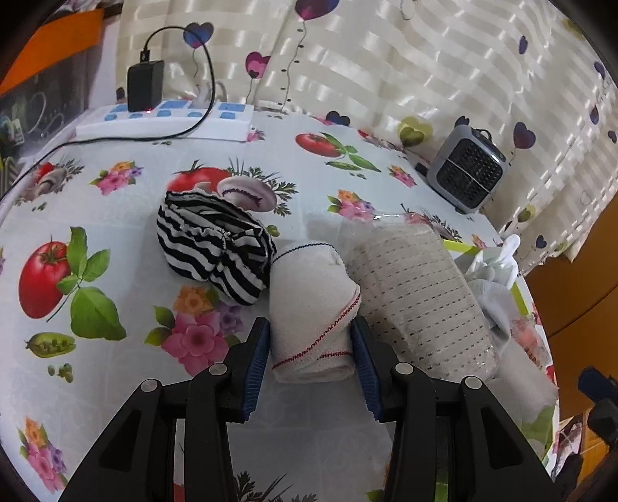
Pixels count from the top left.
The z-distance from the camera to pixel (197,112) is 22.5 cm.
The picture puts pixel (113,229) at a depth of 13.7 cm.
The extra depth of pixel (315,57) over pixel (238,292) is 12.9 cm.
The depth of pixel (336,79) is 29.7 cm.
